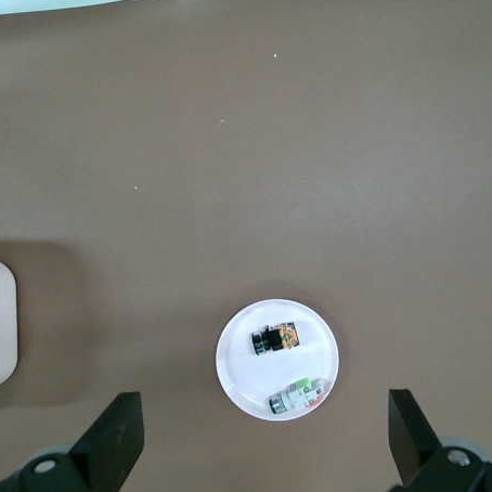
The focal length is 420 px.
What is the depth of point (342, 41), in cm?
63.7
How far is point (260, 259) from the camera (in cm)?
64.3
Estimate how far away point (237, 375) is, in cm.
64.4
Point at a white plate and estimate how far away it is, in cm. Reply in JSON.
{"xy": [250, 377], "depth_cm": 64.4}
